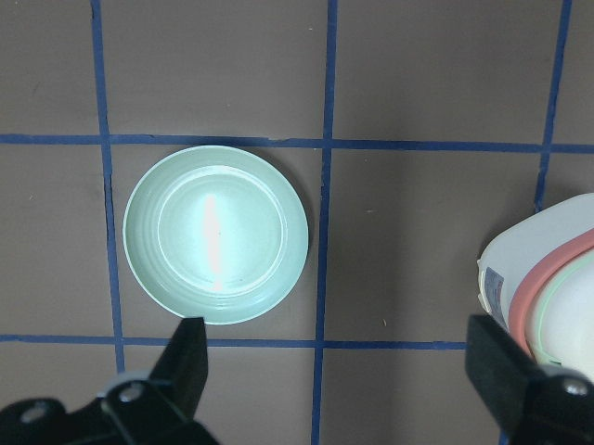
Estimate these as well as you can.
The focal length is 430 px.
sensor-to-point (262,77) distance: 18.3 inches
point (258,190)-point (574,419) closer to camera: point (574,419)
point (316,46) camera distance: 18.1 inches
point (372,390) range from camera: 20.4 inches
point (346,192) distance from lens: 19.0 inches
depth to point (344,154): 18.8 inches
